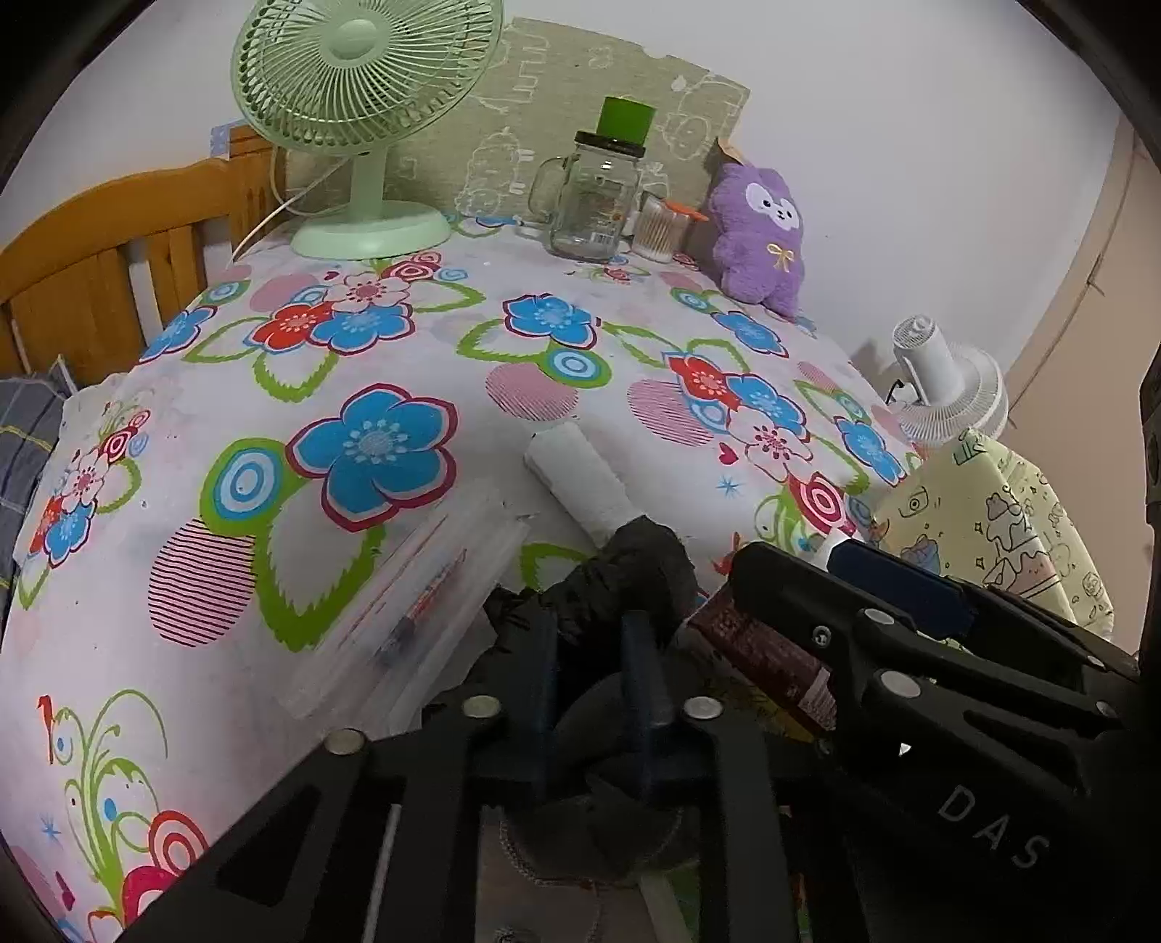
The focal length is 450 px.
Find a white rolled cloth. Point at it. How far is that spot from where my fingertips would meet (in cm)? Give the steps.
Where the fingertips would meet: at (584, 623), depth ≈ 13.1 cm
White rolled cloth: at (574, 471), depth ≈ 19.4 cm
Forward = object depth − fingertip depth = 19.4 − 13.1 = 6.3 cm
Right of the fingertips ≈ -0.4 cm
Down from the fingertips ≈ -5.0 cm
Distance = √(forward² + right² + down²) = √(6.3² + (-0.4)² + (-5.0)²) = 8.1 cm
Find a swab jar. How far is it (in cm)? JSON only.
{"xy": [657, 228], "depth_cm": 45.6}
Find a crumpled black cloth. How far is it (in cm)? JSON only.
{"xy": [639, 566], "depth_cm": 12.3}
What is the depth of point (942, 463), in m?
0.187
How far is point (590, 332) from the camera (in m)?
0.311
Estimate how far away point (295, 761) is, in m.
0.103
